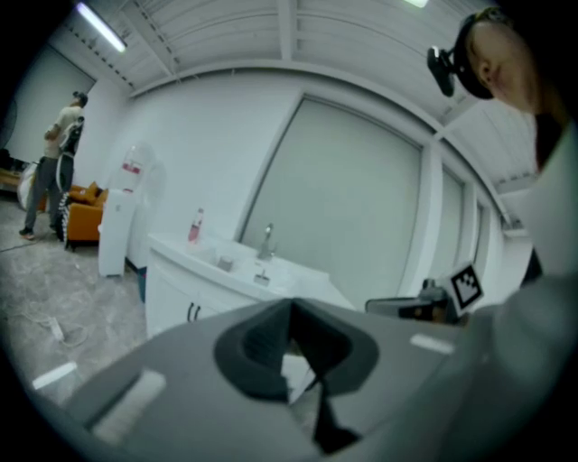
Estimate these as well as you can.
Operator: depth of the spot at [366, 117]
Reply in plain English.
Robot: The camera sees the spot at [366, 117] at a depth of 1.158 meters.
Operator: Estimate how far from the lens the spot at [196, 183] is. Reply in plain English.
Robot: The camera sees the spot at [196, 183] at a depth of 0.975 meters.
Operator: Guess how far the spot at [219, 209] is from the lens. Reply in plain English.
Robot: The spot at [219, 209] lies at roughly 0.966 meters from the camera.
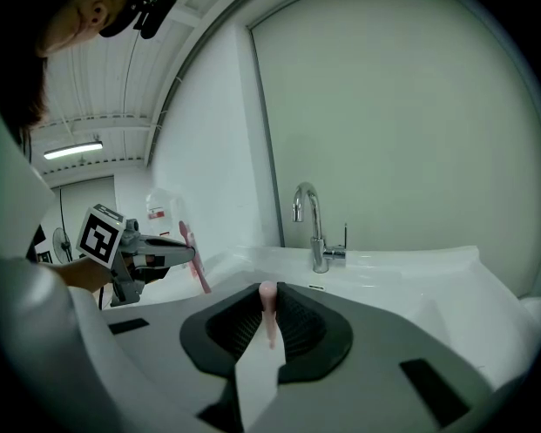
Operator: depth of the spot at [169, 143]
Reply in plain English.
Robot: The camera sees the spot at [169, 143] at a depth of 1.204 meters.
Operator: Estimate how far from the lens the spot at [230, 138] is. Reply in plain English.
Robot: The camera sees the spot at [230, 138] at a depth of 0.570 meters.
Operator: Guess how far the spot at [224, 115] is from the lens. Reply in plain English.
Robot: The spot at [224, 115] lies at roughly 0.571 meters from the camera.
